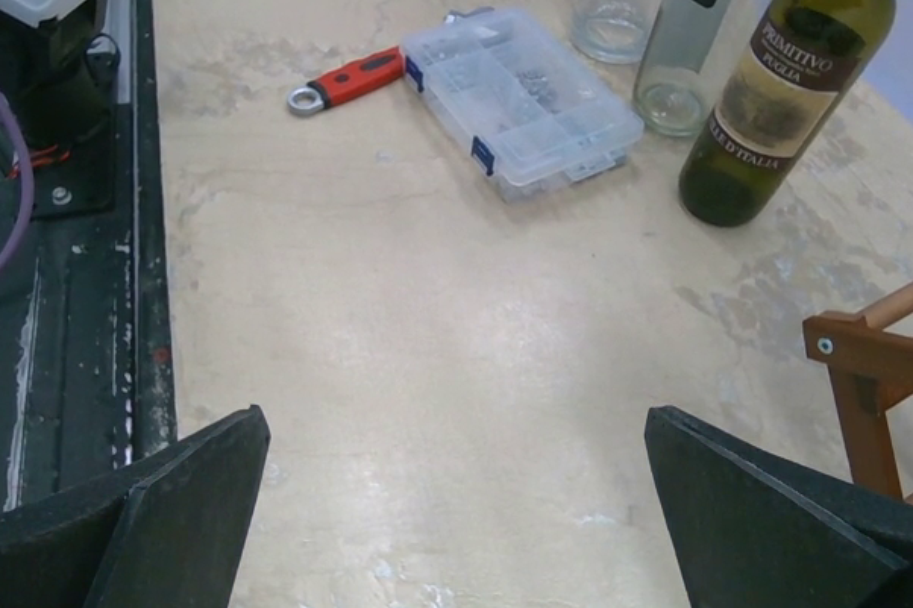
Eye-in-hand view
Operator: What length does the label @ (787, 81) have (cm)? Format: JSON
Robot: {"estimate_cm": 9.6}
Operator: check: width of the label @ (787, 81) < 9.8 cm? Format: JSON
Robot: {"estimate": true}
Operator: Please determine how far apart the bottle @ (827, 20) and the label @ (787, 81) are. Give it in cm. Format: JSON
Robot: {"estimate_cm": 4.2}
